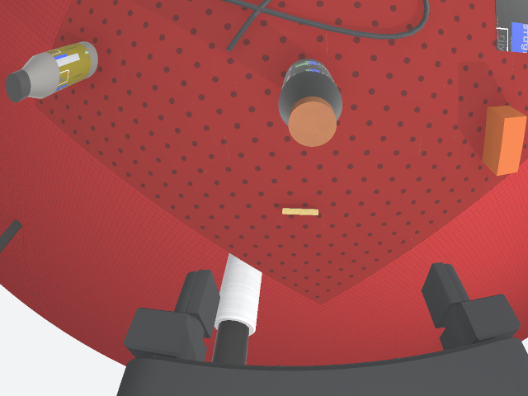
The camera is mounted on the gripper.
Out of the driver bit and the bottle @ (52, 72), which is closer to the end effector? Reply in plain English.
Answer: Comparing the driver bit with the bottle @ (52, 72), the fingertips are nearer to the driver bit.
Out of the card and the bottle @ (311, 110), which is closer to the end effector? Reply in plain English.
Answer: Comparing the card with the bottle @ (311, 110), the fingertips are nearer to the bottle.
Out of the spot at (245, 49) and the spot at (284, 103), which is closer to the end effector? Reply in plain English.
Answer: Comparing the spot at (245, 49) with the spot at (284, 103), the fingertips are nearer to the spot at (284, 103).
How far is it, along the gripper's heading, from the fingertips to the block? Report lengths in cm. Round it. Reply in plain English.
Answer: Projected onto the approach axis, the distance from the fingertips to the block comes to 19 centimetres.
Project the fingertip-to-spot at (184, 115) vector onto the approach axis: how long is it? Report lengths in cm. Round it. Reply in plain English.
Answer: In the gripper's forward direction, the gap from the tips to the spot at (184, 115) measures 23 centimetres.
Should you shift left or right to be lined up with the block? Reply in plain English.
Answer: Relative to the gripper, the block is on the right.
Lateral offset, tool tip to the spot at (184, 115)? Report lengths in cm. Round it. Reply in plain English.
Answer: Measured sideways from the fingers, the position of the spot at (184, 115) is 15 centimetres left.
